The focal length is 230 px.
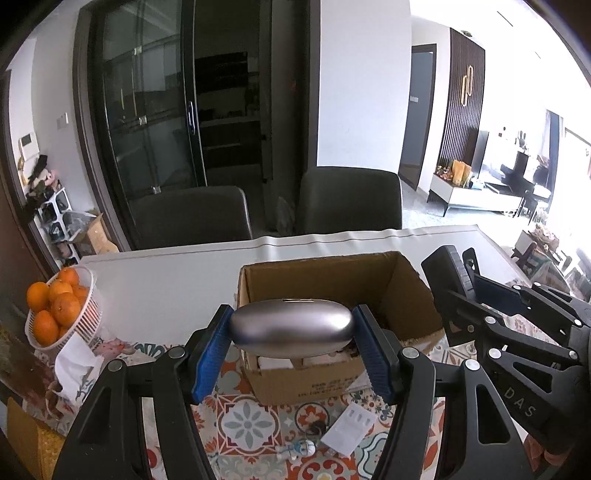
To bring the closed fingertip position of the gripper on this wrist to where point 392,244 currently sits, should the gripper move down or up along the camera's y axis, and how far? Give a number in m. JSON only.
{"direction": "up", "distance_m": 0.053}

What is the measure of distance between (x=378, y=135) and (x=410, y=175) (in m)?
2.284

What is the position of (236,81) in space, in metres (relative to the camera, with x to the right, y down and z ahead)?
(-0.764, -2.293, 2.378)

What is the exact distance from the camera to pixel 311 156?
1282 millimetres

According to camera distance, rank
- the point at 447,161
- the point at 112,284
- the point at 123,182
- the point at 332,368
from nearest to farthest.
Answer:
the point at 332,368
the point at 112,284
the point at 123,182
the point at 447,161

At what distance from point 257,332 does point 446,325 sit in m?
0.131

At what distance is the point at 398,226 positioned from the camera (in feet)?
2.575

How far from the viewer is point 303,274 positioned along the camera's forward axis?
1.027ft

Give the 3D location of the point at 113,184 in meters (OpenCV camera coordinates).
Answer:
(-1.313, -0.490, 1.229)

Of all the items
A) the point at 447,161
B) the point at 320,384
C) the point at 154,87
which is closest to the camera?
the point at 320,384

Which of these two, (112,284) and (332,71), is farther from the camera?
(332,71)

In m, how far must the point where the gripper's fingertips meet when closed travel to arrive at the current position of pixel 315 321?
0.035

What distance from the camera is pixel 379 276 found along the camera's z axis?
34.0cm

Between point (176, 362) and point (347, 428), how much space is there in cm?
28.8

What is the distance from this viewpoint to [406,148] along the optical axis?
3069 millimetres

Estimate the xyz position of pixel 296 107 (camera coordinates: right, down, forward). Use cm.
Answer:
(2.4, -92.8, 125.9)

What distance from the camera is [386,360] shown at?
0.071 m

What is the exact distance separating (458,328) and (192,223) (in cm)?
63.6

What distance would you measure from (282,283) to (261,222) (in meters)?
1.690

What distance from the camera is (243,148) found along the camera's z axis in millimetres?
2909

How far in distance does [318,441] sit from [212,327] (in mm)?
279

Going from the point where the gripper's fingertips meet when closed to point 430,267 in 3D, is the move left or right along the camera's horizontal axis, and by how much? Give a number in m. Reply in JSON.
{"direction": "right", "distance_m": 0.099}

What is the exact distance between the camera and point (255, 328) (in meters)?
0.094

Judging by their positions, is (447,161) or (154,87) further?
(447,161)

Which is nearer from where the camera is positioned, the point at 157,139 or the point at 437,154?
the point at 157,139

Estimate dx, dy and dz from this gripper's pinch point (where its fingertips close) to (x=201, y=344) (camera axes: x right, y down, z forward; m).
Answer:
(-0.036, 0.002, -0.051)

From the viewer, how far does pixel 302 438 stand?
23.9 cm
